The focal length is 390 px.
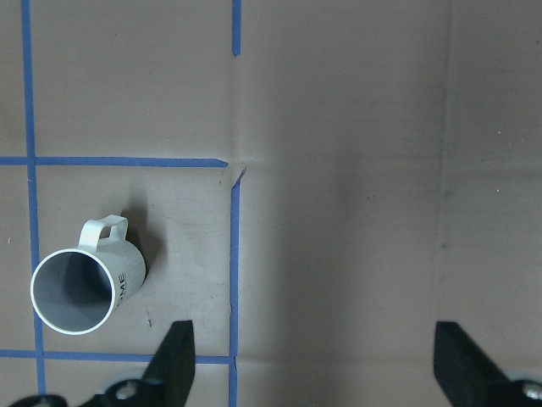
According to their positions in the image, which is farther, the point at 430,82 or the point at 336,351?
the point at 336,351

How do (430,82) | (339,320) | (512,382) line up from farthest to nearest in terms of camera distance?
(339,320) → (430,82) → (512,382)

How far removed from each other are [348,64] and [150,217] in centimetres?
28.8

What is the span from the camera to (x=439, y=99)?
442 millimetres

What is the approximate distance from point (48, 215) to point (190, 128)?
200 mm

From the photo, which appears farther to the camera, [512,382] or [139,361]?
[139,361]

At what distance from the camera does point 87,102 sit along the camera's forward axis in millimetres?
451

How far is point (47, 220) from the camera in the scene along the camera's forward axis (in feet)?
1.537

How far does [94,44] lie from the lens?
0.444 metres

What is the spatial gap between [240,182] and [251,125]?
6.7 cm

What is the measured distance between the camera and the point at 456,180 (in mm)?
451

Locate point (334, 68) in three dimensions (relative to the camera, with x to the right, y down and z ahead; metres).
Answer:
(0.069, -0.153, 0.441)

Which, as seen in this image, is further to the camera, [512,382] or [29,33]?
[29,33]

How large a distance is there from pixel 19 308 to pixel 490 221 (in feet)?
1.886

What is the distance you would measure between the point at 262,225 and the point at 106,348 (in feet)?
0.812

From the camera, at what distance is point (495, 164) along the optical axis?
448 mm

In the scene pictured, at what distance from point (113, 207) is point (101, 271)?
8.0 cm

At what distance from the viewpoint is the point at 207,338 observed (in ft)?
1.566

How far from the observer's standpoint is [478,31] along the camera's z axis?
434 millimetres

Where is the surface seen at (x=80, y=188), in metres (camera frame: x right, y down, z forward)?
(-0.228, -0.019, 0.463)

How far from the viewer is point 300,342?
475 millimetres

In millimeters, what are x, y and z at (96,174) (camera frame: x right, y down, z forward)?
(-208, -36, 461)

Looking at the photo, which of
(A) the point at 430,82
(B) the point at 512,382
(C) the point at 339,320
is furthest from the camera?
(C) the point at 339,320
